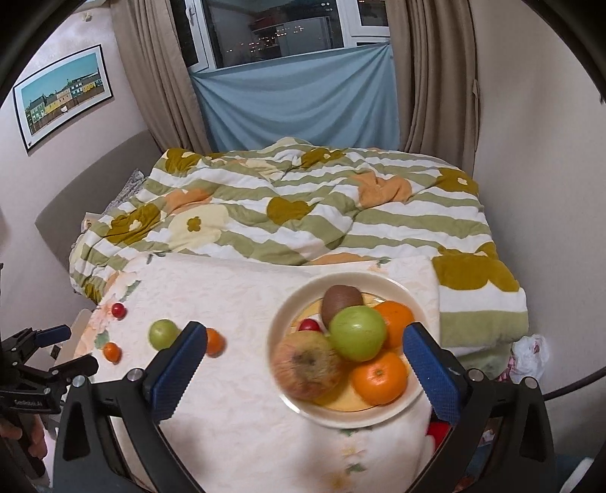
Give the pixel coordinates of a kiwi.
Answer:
[341,303]

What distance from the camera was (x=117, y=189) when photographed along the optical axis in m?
1.10

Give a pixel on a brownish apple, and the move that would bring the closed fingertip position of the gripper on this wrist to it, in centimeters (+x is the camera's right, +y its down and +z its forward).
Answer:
[306,366], offset (0.2, 6.2, 7.1)

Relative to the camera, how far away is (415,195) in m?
0.76

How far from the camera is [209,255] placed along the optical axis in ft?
2.31

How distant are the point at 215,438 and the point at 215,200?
0.93m

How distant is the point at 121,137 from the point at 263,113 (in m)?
1.04

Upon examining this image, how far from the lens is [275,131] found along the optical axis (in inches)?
54.53

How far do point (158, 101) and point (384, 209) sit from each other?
1.61 meters

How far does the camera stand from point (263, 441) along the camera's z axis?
0.20 meters

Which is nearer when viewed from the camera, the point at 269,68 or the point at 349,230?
the point at 349,230

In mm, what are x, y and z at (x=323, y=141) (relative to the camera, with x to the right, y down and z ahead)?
(129, -764, 1369)

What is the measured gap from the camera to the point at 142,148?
1254 mm

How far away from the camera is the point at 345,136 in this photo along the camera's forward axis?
4.307 feet

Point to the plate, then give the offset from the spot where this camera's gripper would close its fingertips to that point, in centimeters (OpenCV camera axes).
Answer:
[274, 331], offset (-3.7, 5.1, 14.4)

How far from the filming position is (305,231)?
625mm

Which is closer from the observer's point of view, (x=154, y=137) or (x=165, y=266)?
(x=165, y=266)

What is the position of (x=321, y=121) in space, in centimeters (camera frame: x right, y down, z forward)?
(11.1, -86.7, 127.2)

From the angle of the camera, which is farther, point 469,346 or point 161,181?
point 161,181

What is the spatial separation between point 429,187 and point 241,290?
0.80 meters
